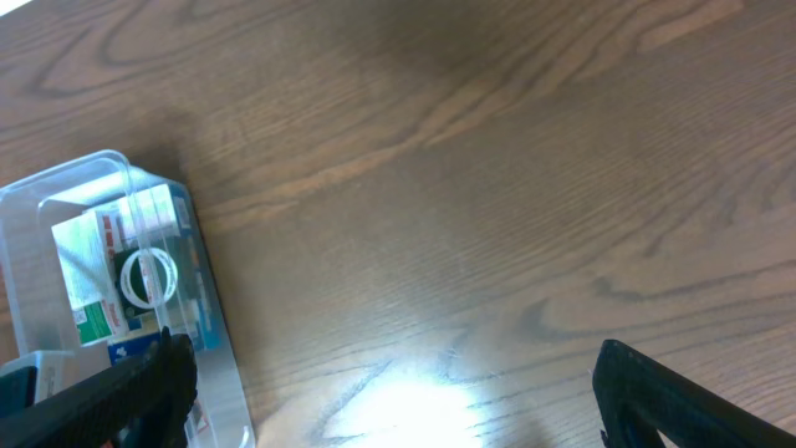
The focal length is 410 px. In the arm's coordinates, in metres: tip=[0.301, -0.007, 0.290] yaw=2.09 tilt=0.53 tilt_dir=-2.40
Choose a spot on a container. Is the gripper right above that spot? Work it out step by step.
Container: pixel (97, 179)
Where the gripper would land: (435, 285)
Offset right in the image ≈ -0.311 m
Offset up in the image ≈ 0.097 m
Image right, in the arm's axes = (cos(yaw), sin(yaw)) = (cos(2.09), sin(2.09)) = (-0.496, 0.868)
Image up, in the arm's axes = (-sin(yaw), cos(yaw)) = (-0.868, -0.496)
Move = offset right × image right + offset up × image up = -0.311 × (-0.496, 0.868) + 0.097 × (-0.868, -0.496) = (0.070, -0.318) m
Target = tip + move = (0.301, -0.007) + (0.070, -0.318) = (0.371, -0.325) m
Length of the move = √(0.070² + (-0.318)²) = 0.326 m
Lined up (within 0.02 m)? 0.326 ≥ 0.02, so no
